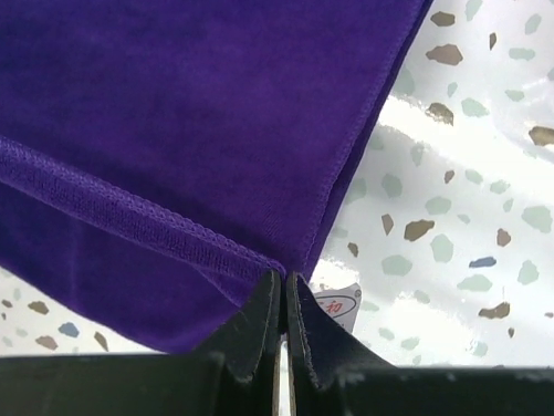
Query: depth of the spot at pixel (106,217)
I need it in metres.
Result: 0.155
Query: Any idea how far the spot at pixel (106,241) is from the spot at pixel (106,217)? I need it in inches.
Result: 7.3
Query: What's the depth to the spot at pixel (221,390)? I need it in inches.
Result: 1.5
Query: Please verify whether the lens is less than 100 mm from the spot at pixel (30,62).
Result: No.
